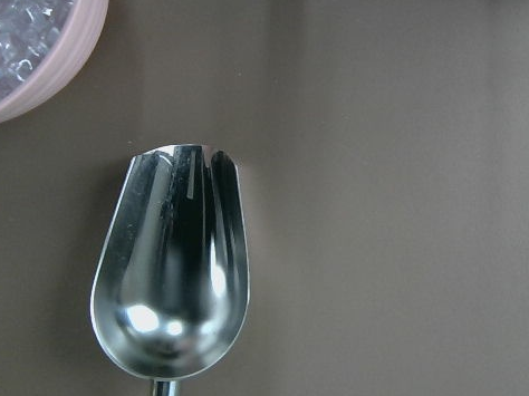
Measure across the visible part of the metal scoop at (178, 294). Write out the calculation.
Real size ≈ 9.5 cm
Edge pixels: (97, 272), (245, 312)
Size in pixels = √((245 − 97)² + (312 − 272)²) = 153 px
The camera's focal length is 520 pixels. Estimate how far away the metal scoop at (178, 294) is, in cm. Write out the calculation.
Depth = focal length × real size ÷ size in pixels = 520 × 9.5 ÷ 153 = 32.3 cm
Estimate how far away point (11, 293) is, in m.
0.359
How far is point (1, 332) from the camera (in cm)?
35.9
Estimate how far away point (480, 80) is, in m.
0.351
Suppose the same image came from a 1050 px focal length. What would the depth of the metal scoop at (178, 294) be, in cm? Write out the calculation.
Depth = focal length × real size ÷ size in pixels = 1050 × 9.5 ÷ 153 = 65.2 cm
